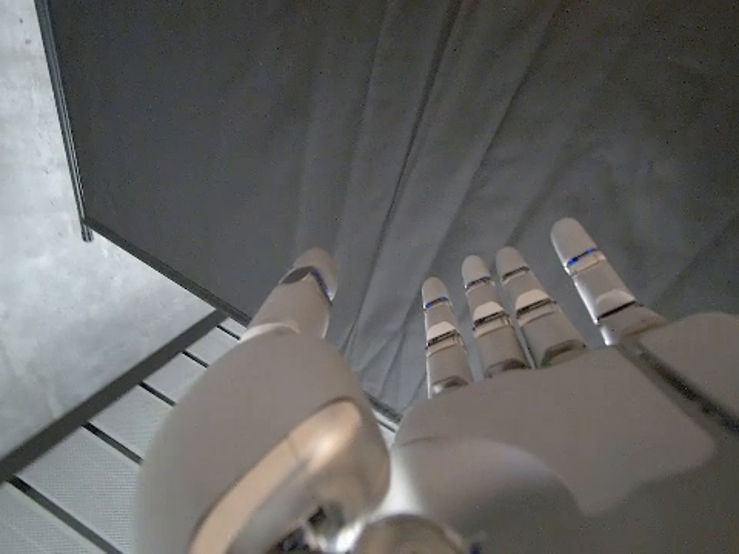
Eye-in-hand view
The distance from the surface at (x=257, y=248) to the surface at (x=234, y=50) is 30.7 centimetres.
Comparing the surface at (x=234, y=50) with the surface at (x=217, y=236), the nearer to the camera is the surface at (x=234, y=50).
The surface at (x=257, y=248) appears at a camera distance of 71.4 centimetres.
